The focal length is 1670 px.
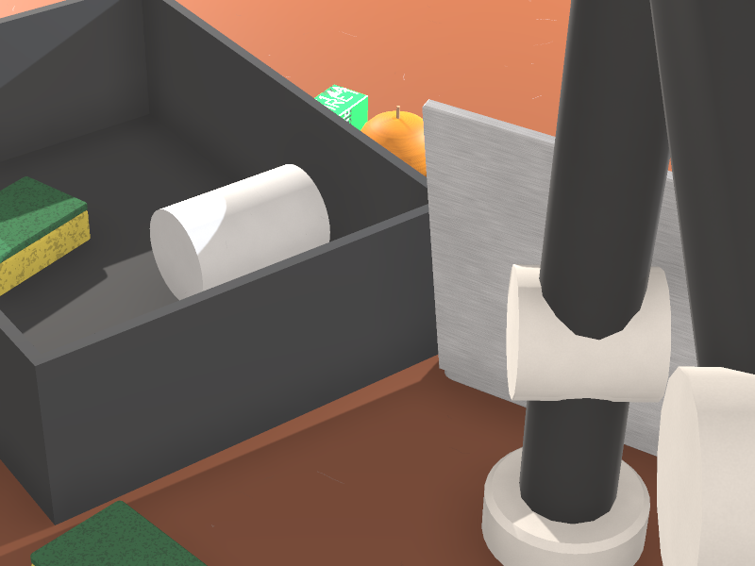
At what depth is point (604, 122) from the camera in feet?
2.55

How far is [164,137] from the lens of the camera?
4.455ft

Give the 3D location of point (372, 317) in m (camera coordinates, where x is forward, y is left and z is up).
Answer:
(1.074, 0.003, -0.022)

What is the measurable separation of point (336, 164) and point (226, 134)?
6.05 inches

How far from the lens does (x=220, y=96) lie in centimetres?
127.4

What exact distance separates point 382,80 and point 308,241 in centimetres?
33.5

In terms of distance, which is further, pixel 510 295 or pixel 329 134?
pixel 329 134

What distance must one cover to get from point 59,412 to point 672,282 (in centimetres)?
35.5

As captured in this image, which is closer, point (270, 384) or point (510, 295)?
point (510, 295)

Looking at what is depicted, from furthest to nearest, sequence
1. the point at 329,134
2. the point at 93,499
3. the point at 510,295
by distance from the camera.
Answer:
the point at 329,134 > the point at 93,499 > the point at 510,295

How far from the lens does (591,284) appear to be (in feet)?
2.77

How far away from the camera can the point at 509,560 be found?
96.0cm

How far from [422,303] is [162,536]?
0.840ft

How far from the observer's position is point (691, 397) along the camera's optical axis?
0.50 metres

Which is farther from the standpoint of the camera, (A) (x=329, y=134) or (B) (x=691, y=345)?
(A) (x=329, y=134)

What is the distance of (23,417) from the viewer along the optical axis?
97.1cm

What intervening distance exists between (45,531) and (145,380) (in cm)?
10.8

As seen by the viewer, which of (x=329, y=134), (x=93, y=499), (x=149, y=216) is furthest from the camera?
(x=149, y=216)

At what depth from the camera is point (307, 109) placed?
117.3 centimetres

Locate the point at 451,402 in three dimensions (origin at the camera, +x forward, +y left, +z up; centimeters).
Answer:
(109.2, -4.8, -7.8)

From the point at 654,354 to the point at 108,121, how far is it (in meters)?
0.64

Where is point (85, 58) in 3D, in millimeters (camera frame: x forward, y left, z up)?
(1323, 231, 178)

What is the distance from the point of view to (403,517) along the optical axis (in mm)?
1002
